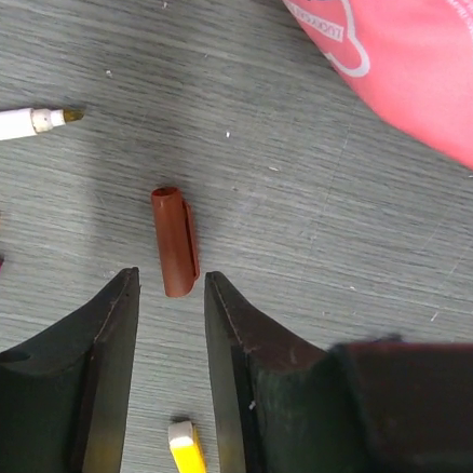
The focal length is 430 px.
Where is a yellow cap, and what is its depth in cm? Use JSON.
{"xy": [184, 440], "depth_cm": 19.8}
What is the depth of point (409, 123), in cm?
11.4
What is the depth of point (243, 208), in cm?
16.1
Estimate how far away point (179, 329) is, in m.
0.184
